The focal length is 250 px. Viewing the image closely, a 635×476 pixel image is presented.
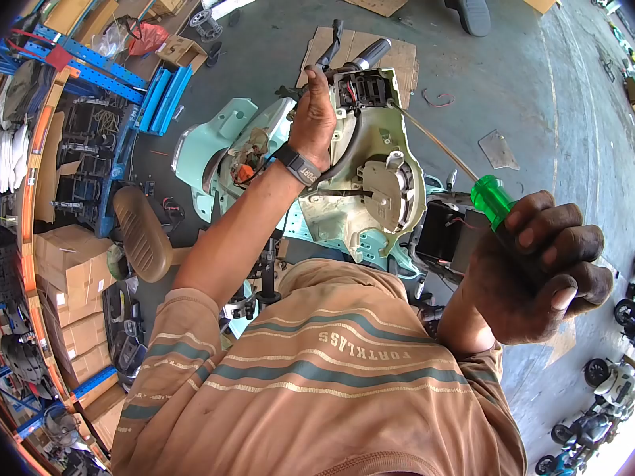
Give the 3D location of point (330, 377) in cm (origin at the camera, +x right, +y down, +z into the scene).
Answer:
(1.2, 13.1, 20.2)

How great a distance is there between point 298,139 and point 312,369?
0.24 m

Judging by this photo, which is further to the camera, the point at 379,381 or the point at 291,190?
the point at 291,190

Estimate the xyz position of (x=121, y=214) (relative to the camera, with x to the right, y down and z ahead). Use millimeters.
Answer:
(-1156, -133, 1090)

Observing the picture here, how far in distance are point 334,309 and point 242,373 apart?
0.15m

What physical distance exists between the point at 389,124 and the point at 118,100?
2.21m

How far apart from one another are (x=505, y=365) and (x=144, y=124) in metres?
3.50

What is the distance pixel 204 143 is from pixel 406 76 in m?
1.40

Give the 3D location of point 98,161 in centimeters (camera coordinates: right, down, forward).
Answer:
(-176.8, -61.0, 129.5)

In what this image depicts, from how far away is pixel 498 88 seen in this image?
122.8 cm

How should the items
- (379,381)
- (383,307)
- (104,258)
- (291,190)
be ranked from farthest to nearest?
1. (104,258)
2. (383,307)
3. (291,190)
4. (379,381)

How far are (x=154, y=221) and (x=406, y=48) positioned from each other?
1970 mm

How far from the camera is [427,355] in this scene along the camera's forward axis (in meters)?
0.24

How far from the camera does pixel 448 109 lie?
1289 mm

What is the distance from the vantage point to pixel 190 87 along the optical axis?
1.45 m

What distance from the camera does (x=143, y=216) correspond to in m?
1.06

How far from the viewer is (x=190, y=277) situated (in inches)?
11.08

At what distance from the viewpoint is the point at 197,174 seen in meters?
0.66

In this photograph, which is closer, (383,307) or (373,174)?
(383,307)

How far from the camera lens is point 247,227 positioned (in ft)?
0.95

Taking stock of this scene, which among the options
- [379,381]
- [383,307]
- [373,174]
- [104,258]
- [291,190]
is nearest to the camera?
[379,381]

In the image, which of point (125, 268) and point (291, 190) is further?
point (125, 268)

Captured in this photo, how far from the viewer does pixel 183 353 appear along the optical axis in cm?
20.0
